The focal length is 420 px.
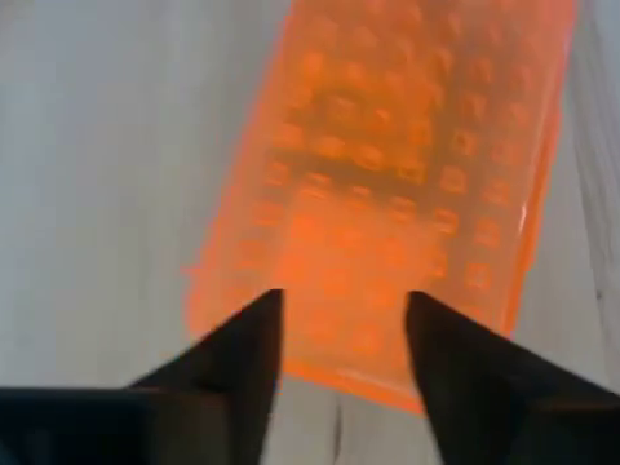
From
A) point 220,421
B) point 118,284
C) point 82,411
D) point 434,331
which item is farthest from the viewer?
point 118,284

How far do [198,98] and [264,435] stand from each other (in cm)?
21.5

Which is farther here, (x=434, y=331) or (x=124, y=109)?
(x=124, y=109)

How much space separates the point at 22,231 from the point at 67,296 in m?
0.048

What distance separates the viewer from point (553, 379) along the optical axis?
62 mm

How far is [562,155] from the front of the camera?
0.790 ft

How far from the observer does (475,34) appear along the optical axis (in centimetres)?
24.6

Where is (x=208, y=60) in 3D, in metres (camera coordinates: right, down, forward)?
(-0.062, -0.106, 0.255)

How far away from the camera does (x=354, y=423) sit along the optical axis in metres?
0.210

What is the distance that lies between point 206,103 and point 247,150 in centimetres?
4.2

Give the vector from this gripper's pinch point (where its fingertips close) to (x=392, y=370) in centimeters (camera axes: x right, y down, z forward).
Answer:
(3.2, 4.9, 10.0)

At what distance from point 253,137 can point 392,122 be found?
0.254 feet

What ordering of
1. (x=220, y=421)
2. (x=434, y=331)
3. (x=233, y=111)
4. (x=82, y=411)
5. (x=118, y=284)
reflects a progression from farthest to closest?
(x=233, y=111), (x=118, y=284), (x=434, y=331), (x=220, y=421), (x=82, y=411)

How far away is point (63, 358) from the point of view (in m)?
0.219

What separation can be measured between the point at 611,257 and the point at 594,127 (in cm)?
7.7

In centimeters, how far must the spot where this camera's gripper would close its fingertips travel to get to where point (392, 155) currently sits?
13.7

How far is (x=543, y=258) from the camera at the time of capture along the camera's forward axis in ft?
0.748

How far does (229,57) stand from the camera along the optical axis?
0.255 meters

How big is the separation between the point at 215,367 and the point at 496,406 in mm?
44

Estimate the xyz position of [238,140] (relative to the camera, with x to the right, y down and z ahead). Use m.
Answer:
(-0.042, -0.053, 0.242)

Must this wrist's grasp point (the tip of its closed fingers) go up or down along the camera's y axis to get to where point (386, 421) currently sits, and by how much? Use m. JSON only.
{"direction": "down", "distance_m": 0.076}

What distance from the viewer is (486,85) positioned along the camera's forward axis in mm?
239

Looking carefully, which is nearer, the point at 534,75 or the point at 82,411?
the point at 82,411

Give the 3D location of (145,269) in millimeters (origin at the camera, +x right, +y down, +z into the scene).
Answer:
(-91, 20, 229)

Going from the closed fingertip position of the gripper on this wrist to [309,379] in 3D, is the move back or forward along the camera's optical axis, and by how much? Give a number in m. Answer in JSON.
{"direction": "forward", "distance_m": 0.105}

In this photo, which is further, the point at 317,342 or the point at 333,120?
the point at 333,120

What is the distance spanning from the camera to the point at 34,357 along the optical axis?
21.9cm
